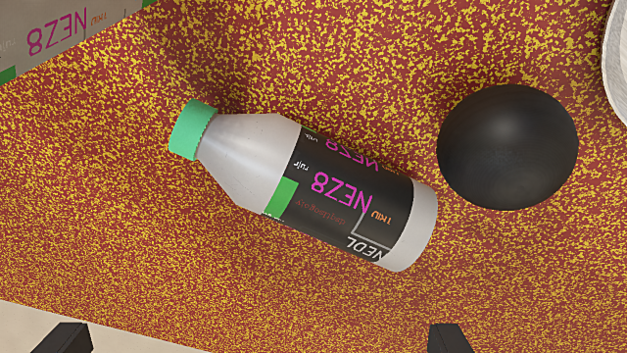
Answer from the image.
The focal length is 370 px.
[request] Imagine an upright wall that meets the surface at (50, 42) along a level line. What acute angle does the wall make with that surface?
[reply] 0°
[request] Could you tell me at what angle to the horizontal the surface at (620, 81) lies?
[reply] 24°
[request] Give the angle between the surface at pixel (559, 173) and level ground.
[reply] 35°
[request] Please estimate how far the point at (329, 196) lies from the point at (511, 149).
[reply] 8.1 centimetres
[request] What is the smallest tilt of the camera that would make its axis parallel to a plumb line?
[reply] 40°
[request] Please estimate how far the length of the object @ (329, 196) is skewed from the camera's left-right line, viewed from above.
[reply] 25°
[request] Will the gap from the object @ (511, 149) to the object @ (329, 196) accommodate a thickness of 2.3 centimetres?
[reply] No
